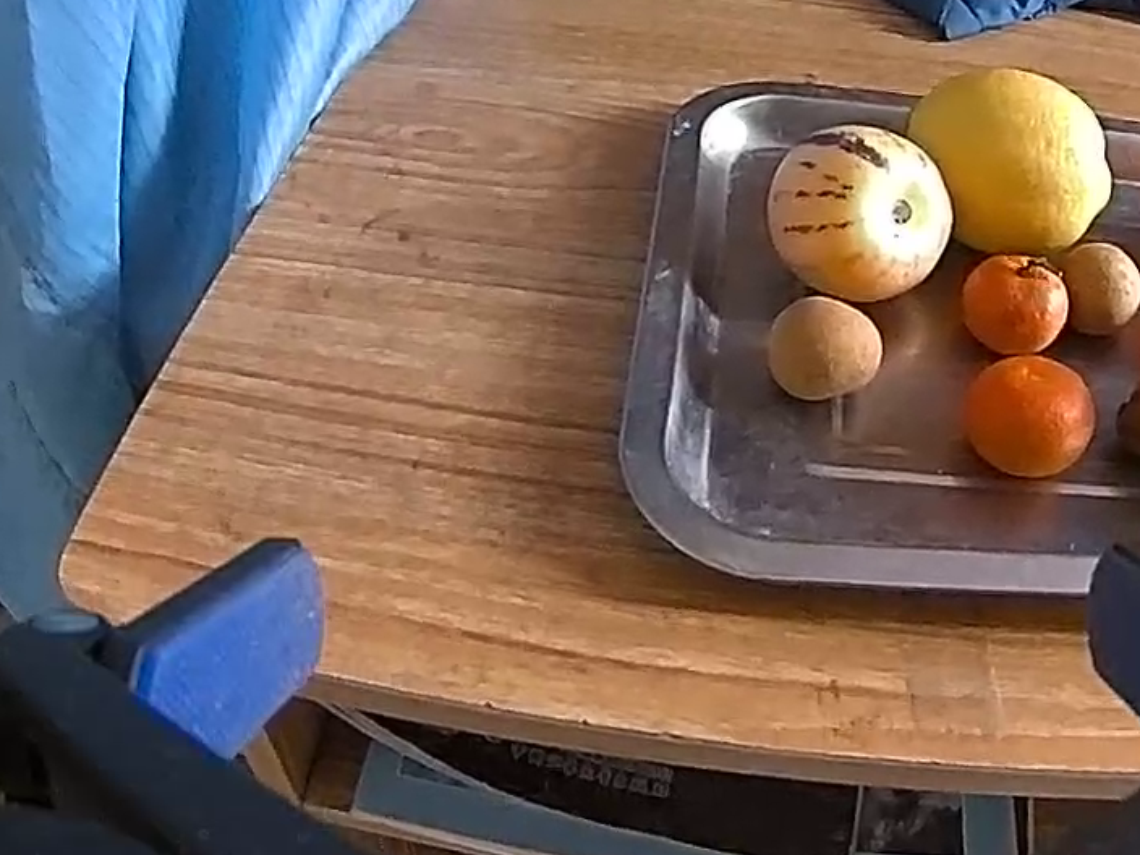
Ignore everything else; how wide is the tangerine at 1029,418 in cm? Answer in JSON.
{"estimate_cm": 3.4}
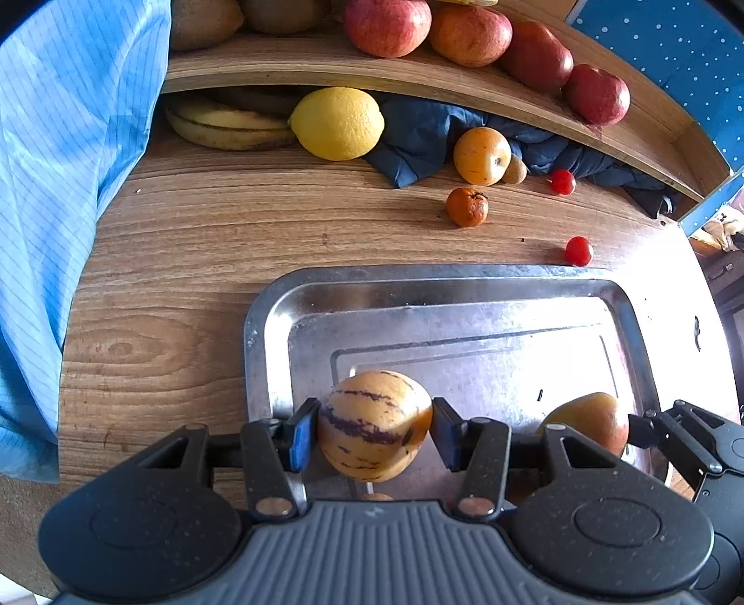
Ignore everything else; how wide is the striped melon at 375,426 in cm? Answer in JSON.
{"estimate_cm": 4.1}
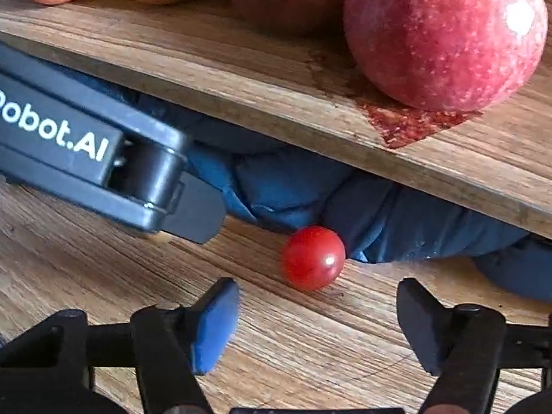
Ignore everything else; how wide is the red cherry tomato at 314,266 in cm? Answer in JSON.
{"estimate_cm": 2.5}
